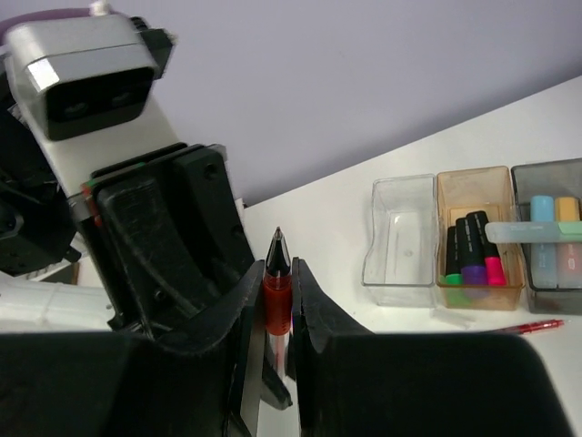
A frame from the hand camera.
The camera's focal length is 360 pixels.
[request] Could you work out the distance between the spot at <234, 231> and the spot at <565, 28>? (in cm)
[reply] 60 centimeters
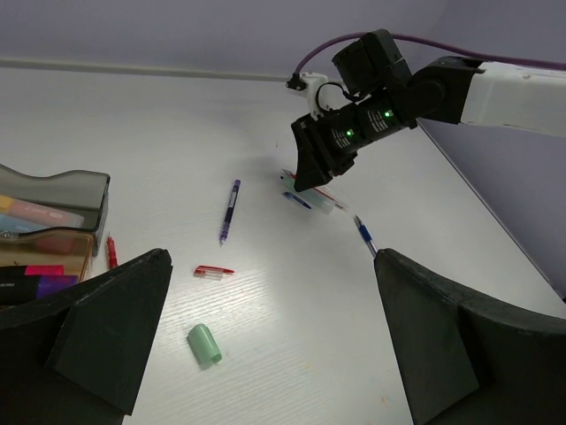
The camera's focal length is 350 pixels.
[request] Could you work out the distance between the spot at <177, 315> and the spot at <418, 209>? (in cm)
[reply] 50 centimeters
